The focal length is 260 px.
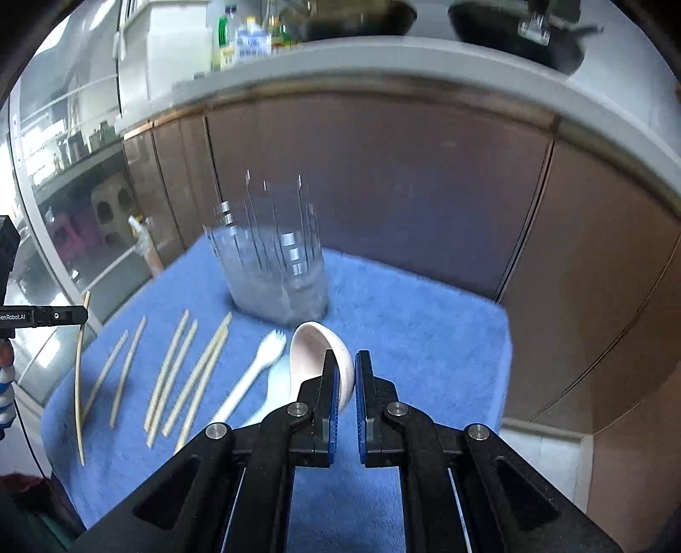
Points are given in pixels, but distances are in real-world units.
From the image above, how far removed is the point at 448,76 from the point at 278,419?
33.4 cm

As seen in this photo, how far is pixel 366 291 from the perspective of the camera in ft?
1.24

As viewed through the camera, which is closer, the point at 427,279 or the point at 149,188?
the point at 427,279

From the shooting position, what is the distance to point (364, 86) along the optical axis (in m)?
0.25

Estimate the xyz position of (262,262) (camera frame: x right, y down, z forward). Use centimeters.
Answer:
(-9.2, -3.1, 27.7)

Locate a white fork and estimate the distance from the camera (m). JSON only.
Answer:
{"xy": [259, 361], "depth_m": 0.284}

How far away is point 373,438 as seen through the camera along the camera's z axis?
66 millimetres

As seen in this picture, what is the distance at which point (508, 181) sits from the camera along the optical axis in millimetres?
257

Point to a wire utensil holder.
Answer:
(272,263)

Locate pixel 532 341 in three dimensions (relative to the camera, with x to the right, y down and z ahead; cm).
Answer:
(33.8, 9.3, 38.5)

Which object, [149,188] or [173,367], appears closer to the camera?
[173,367]

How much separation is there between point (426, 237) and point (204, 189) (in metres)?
0.48

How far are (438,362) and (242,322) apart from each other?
257mm

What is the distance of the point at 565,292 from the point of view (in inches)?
11.84

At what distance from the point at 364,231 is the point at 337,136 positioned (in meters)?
0.15

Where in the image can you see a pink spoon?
(317, 346)

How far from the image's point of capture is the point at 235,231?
0.947 ft

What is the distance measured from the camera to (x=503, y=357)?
285 mm

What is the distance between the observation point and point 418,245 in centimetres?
37.8

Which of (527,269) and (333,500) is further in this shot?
(527,269)
